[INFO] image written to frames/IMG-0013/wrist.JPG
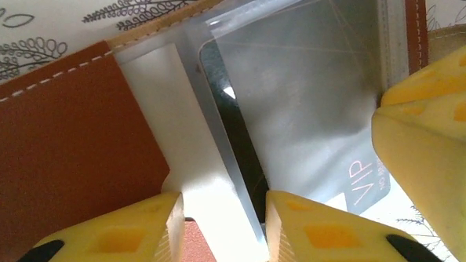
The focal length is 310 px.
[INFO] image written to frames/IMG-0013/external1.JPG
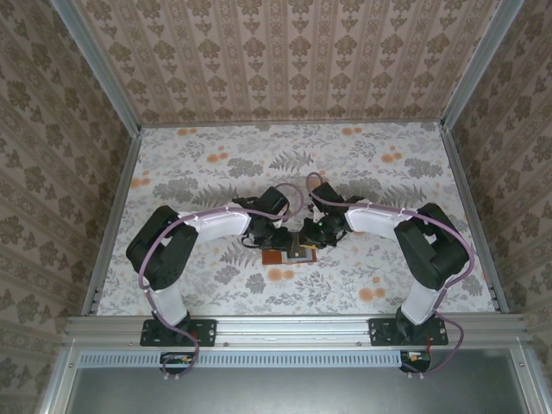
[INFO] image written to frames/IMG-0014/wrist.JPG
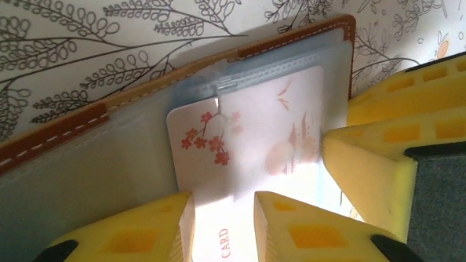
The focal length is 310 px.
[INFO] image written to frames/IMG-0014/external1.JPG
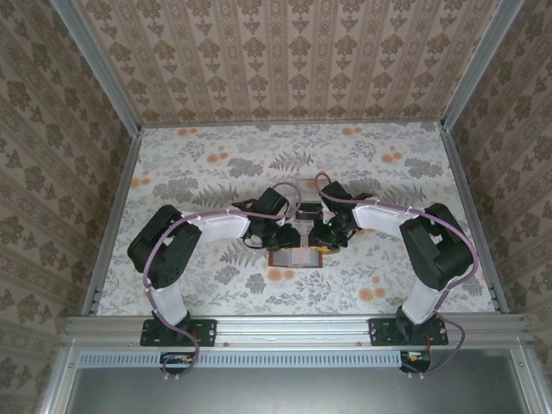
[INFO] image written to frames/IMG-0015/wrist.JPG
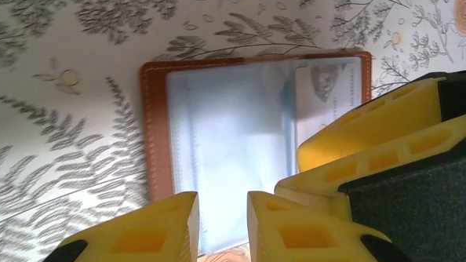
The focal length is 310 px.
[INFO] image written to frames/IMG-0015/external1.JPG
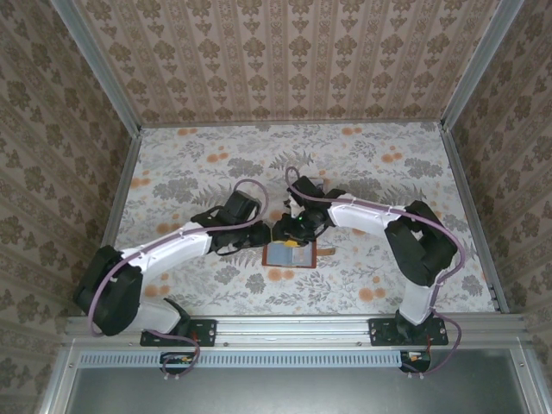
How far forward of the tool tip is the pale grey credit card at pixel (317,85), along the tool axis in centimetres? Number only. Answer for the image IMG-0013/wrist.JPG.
2.0
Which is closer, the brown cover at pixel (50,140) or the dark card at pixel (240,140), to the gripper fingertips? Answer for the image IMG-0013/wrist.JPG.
dark card
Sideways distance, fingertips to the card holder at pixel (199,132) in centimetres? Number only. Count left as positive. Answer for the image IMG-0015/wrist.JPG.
1.1
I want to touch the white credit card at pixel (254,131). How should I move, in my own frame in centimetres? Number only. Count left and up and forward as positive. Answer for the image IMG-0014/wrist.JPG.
(-1.0, 1.9, 1.2)
